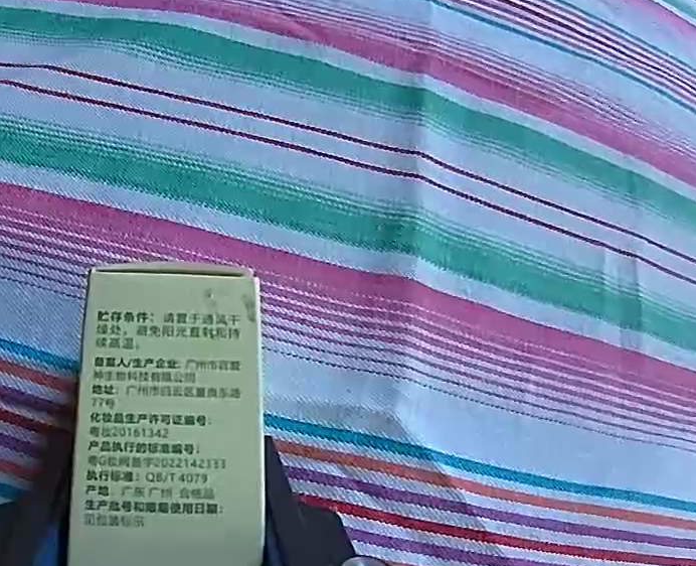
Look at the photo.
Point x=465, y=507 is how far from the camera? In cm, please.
12.9 centimetres
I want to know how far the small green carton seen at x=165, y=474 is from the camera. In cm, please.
8.8 centimetres
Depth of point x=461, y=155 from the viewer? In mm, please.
170 millimetres
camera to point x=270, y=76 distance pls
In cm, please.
16.5 centimetres
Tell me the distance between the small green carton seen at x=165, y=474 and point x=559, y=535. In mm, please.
96 millimetres
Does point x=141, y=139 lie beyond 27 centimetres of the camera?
no
